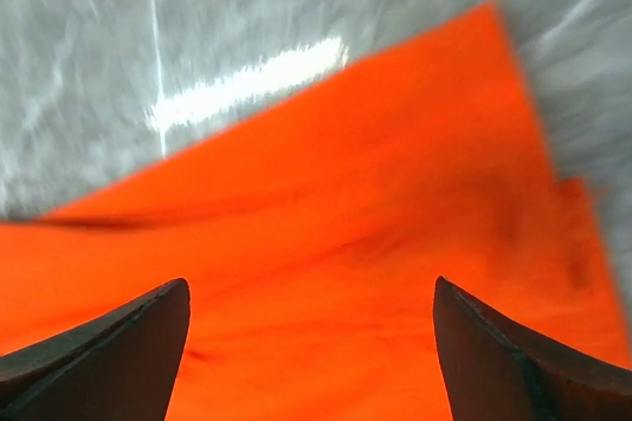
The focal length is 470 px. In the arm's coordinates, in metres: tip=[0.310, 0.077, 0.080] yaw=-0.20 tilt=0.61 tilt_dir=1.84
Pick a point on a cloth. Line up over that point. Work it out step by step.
Cloth: pixel (311, 224)
Spot straight below the gripper: (359, 228)
Error right in the picture ≈ -0.023 m
Error up in the picture ≈ 0.001 m
Picture right, in the arm's axes = (cos(yaw), sin(yaw)) = (cos(-0.20), sin(-0.20)) = (0.980, -0.199)
Picture up, in the arm's axes = (-sin(yaw), cos(yaw)) = (0.199, 0.980)
Move = error right × picture right + error up × picture up = -0.023 × (0.980, -0.199) + 0.001 × (0.199, 0.980) = (-0.022, 0.006) m
New position = tip + move = (0.310, 0.077) + (-0.022, 0.006) = (0.288, 0.083) m
Distance to move = √((-0.022)² + 0.006²) = 0.023 m
Already lined up (within 0.02 m)? 0.023 ≥ 0.02, so no
